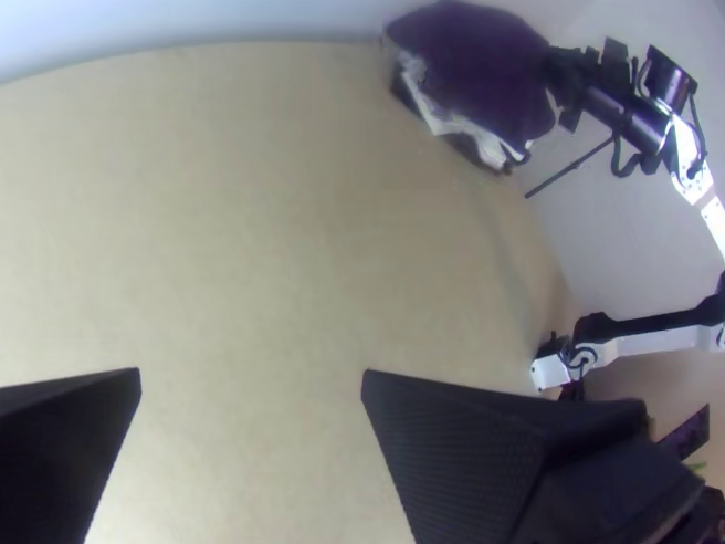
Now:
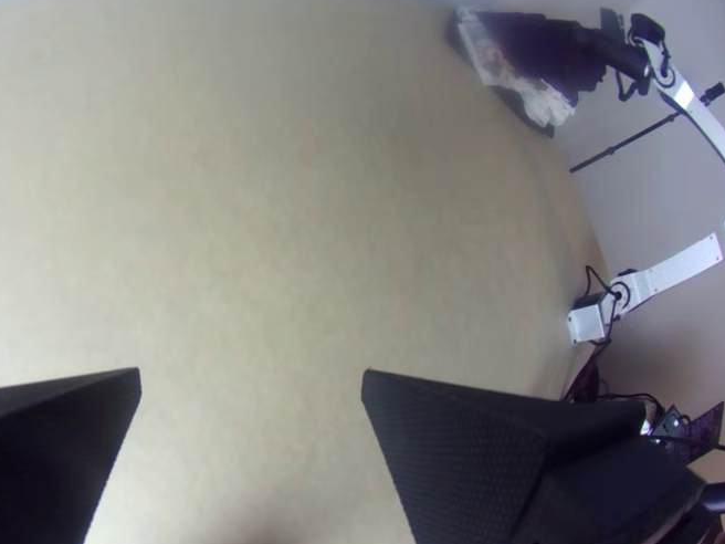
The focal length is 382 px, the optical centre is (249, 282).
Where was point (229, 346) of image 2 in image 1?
[176, 473]
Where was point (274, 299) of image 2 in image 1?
[214, 425]
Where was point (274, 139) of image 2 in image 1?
[204, 259]
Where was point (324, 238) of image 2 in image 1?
[259, 357]
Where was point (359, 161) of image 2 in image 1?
[294, 265]
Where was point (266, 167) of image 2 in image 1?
[197, 292]
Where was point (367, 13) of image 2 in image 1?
[304, 78]
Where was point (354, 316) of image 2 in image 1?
[294, 428]
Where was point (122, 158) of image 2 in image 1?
[57, 302]
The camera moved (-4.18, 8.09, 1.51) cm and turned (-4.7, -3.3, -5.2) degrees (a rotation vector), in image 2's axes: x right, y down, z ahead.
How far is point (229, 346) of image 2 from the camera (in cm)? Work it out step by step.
Same point in image 1: (176, 473)
Lens distortion: too large to triangulate
Depth by eye ~ 28.4 cm
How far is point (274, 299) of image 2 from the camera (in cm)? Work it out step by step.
Same point in image 1: (214, 425)
Lens distortion: too large to triangulate
Depth by eye ~ 30.5 cm
